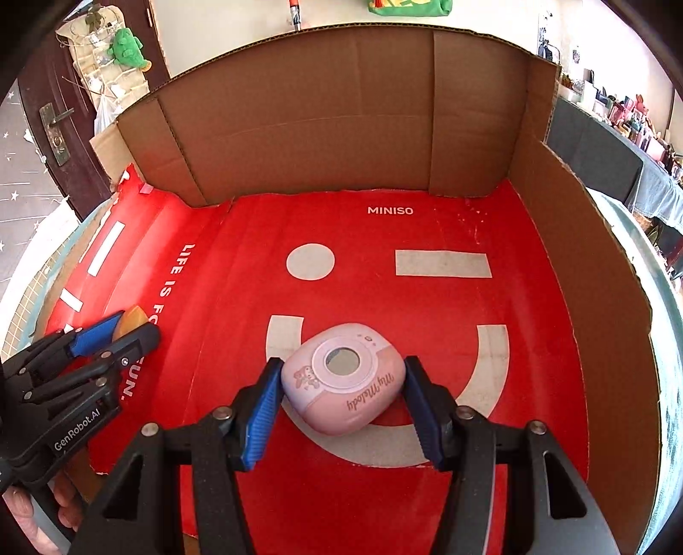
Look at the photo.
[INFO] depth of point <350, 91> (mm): 134
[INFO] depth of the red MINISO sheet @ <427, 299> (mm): 149
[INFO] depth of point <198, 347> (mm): 142
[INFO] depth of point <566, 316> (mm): 102
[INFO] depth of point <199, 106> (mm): 142
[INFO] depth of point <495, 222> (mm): 170
